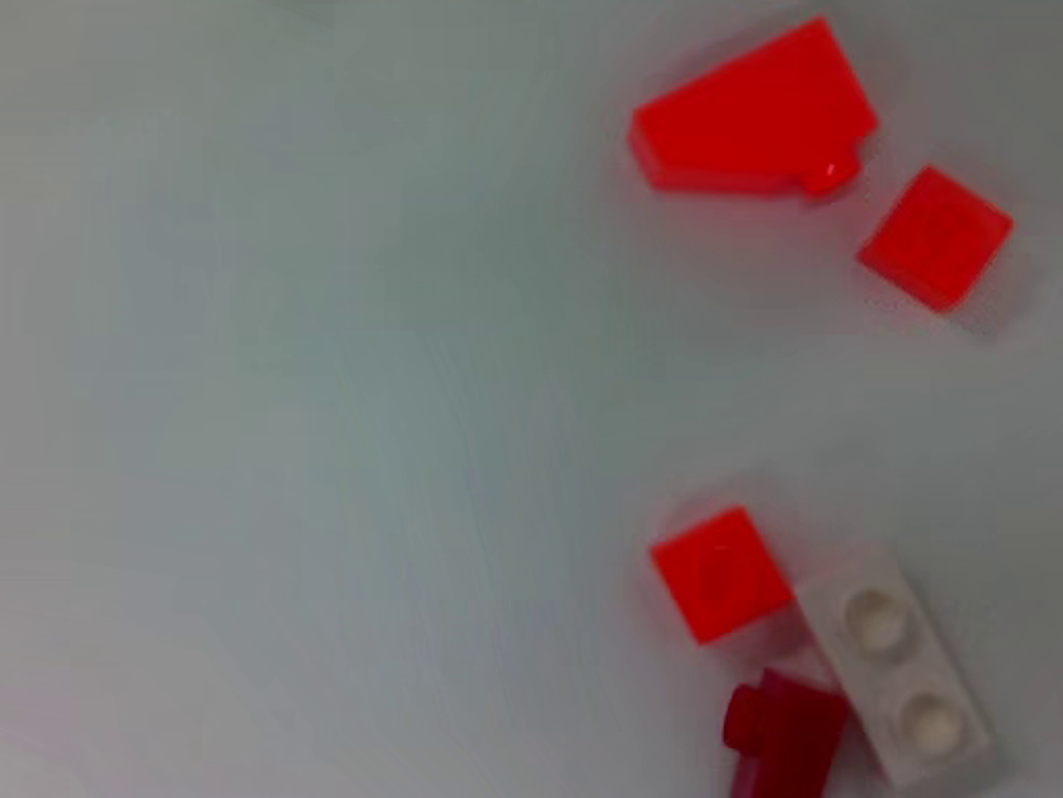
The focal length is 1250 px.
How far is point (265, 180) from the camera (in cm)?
20.6
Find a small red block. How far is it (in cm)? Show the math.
Position in the image: (720, 573)
Endpoints: (696, 526), (748, 624)
Apparent span = sqrt((748 - 696)^2 + (624 - 526)^2) = 111 px
True span: about 1.6 cm
Depth = focal length * true span / apparent span = 1250 * 1.6 / 111 = 18.0 cm
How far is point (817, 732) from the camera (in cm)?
17.8
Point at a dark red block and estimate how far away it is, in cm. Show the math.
Position in the image: (782, 739)
Endpoints: (724, 726), (833, 757)
Apparent span = sqrt((833 - 724)^2 + (757 - 726)^2) = 113 px
True span: about 1.5 cm
Depth = focal length * true span / apparent span = 1250 * 1.5 / 113 = 16.6 cm
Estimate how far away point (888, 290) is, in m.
0.197
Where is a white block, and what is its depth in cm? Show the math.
Position in the image: (892, 662)
Endpoints: (846, 693), (941, 643)
Apparent span = sqrt((941 - 846)^2 + (693 - 643)^2) = 107 px
True span: about 1.6 cm
Depth = focal length * true span / apparent span = 1250 * 1.6 / 107 = 18.7 cm
